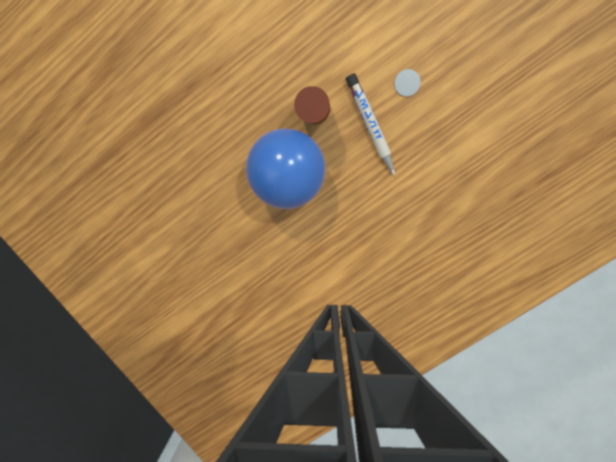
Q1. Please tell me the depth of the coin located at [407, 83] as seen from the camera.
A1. 36.0 cm.

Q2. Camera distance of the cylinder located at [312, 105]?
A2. 32.4 cm.

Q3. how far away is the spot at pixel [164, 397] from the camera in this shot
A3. 44.9 cm.

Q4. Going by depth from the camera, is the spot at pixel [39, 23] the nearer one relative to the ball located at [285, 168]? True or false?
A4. False.

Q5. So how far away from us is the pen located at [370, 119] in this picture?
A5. 36.1 cm.

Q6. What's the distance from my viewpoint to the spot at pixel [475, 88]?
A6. 35.9 cm.

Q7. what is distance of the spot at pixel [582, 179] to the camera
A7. 37.1 cm.

